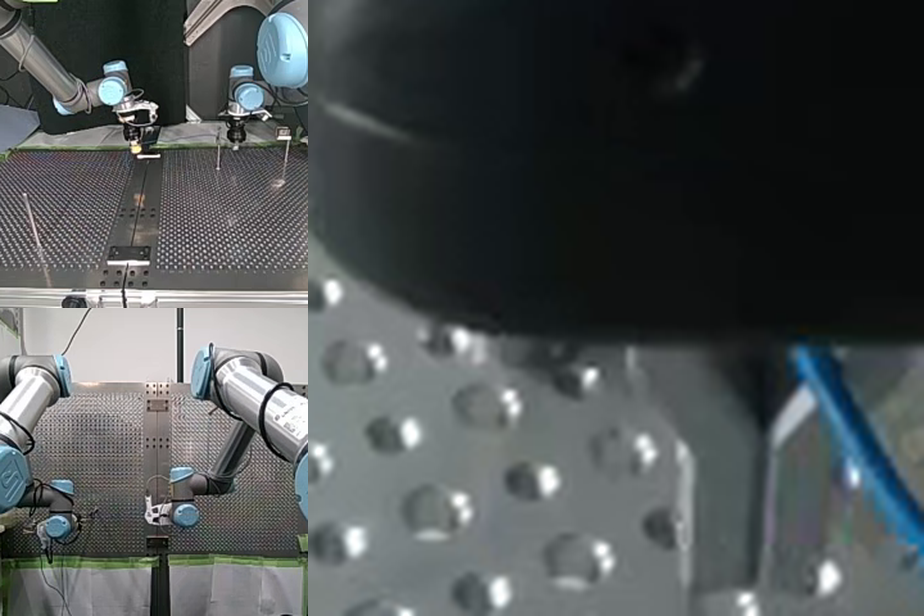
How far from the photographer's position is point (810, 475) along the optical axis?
6.24 inches

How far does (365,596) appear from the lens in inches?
8.23

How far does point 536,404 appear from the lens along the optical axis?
235 mm

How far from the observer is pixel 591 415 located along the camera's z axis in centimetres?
23.5

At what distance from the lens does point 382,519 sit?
21.7 cm

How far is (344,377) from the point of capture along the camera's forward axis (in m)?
0.237

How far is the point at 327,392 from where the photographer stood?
23.1 centimetres
